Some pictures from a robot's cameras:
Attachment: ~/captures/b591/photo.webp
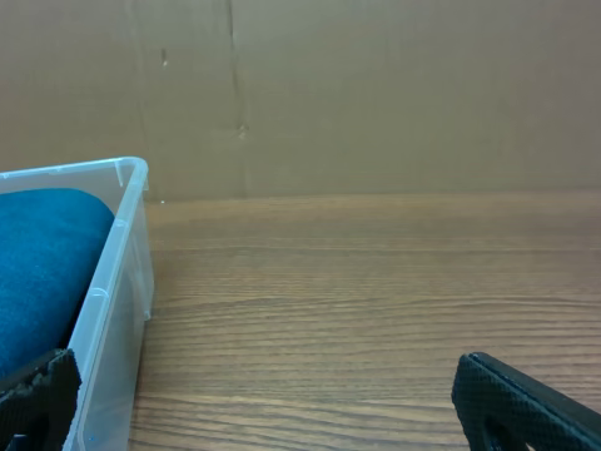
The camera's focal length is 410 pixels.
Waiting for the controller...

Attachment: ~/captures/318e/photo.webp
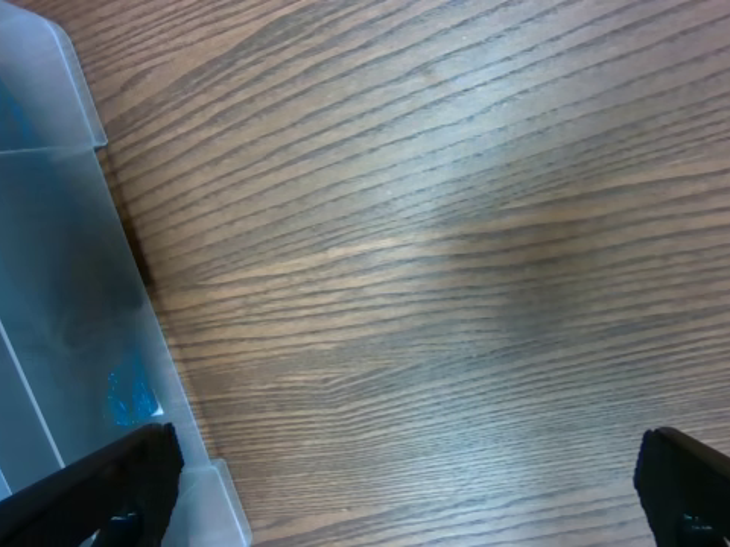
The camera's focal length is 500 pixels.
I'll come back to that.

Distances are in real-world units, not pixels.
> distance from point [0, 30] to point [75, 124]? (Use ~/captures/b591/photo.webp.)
Approximately 16 cm.
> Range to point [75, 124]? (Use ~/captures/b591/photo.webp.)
Approximately 59 cm.
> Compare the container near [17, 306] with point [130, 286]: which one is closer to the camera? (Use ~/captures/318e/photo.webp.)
The container near [17, 306].
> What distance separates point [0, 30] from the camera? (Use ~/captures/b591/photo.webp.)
Approximately 54 cm.
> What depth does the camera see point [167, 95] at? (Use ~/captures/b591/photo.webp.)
Approximately 58 cm.
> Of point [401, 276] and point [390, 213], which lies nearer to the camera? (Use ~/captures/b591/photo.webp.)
Point [401, 276].
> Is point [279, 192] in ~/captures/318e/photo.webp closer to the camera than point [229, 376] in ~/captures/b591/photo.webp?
Yep.
